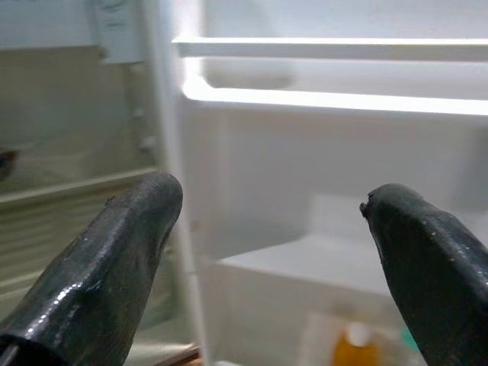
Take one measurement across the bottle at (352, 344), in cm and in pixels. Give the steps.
True span ~ 5.2 cm
Opposite edges: (338, 344), (374, 344)
Span in pixels = 374 - 338 = 36 px
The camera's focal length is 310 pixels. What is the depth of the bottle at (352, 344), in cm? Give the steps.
Depth = focal length * true span / span in pixels = 310 * 5.2 / 36 = 44.8 cm
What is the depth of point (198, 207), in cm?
32.9
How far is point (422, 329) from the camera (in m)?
0.07
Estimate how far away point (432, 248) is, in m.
0.07
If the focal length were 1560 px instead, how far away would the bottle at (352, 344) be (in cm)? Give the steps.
Depth = focal length * true span / span in pixels = 1560 * 5.2 / 36 = 225.3 cm
